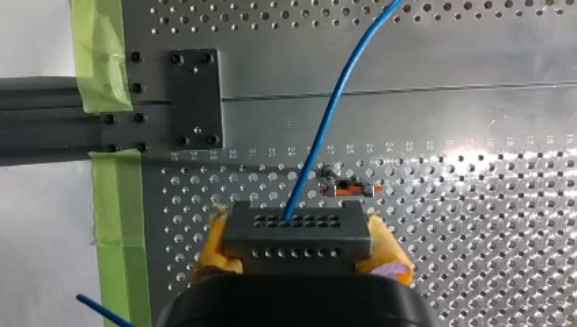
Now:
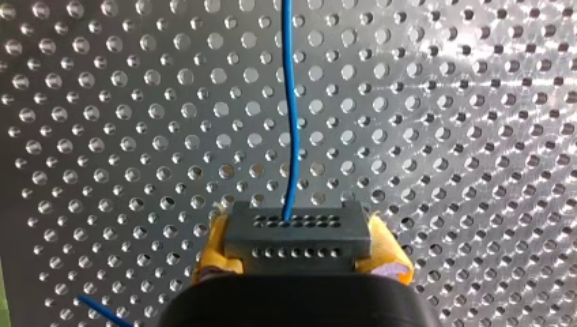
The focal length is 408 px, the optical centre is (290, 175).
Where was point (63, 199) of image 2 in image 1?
out of view
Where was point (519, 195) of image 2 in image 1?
out of view
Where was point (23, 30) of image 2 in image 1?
[187, 267]
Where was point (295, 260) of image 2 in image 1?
moved
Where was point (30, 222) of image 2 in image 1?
out of view
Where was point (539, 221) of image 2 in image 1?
out of view
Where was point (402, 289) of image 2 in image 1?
on the gripper
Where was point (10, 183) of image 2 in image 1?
out of view
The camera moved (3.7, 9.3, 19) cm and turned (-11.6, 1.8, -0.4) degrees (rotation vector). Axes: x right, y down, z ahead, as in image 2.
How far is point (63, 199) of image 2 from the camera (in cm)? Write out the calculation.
Match in image 1: out of view, so can't triangulate
Depth by eye ≈ 27.0 cm
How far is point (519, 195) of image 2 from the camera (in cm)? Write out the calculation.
Match in image 1: out of view, so can't triangulate
Depth by eye ≈ 27.6 cm
